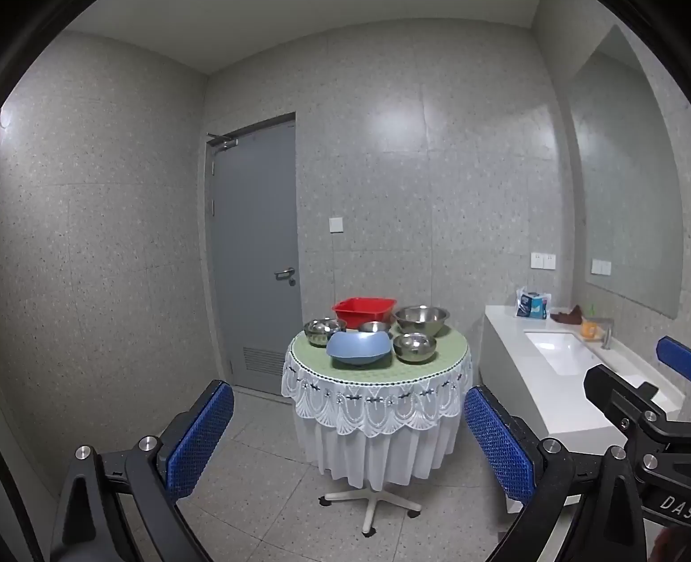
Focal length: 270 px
### in the picture how much farther away the spot at pixel [224, 214] is than the spot at pixel [556, 283]
Give it in m. Just the number.
0.68

### Compute the depth of the pale blue plastic bowl at [358, 347] in camera coordinates. Give it in m. Just the number.
0.73

### Along the viewing direction, how far away is the round cloth-covered counter at [378, 364], in m? Just the number.
0.72

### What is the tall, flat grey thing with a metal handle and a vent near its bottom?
A door

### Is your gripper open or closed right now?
Open

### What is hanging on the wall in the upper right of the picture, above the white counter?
It is a large mirror.

